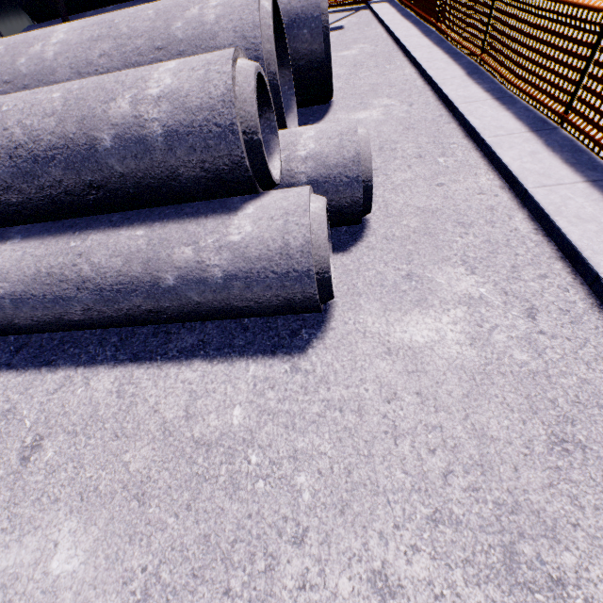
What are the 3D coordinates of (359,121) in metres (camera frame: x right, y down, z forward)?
(1.02, -3.17, 5.30)

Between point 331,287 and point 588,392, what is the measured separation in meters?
1.81

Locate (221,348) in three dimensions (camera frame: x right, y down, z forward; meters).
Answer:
(-0.70, 0.41, 2.64)

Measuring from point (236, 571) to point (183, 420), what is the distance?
1.00 m

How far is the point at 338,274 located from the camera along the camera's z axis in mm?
2984

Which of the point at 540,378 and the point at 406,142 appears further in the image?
the point at 406,142

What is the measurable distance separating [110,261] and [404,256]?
2581 millimetres

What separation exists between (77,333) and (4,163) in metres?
1.57

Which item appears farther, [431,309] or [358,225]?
[358,225]

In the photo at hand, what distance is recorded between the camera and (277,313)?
2512 millimetres

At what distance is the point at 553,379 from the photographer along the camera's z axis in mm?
2035

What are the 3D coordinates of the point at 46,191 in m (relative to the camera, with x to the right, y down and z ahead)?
(-1.96, -0.85, 2.32)

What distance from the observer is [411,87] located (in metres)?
5.95

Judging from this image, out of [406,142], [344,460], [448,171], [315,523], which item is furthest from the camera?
[406,142]

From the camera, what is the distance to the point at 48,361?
2863mm

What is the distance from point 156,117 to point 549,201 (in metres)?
3.54

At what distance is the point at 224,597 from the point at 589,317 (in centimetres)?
304

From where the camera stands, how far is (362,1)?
1304 cm

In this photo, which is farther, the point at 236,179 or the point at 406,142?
the point at 406,142

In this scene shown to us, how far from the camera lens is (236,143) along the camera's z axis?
6.64 ft

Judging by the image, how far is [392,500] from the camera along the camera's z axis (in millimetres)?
1750

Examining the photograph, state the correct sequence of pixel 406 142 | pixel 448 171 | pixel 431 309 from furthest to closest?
pixel 406 142
pixel 448 171
pixel 431 309

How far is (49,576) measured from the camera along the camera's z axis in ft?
5.84
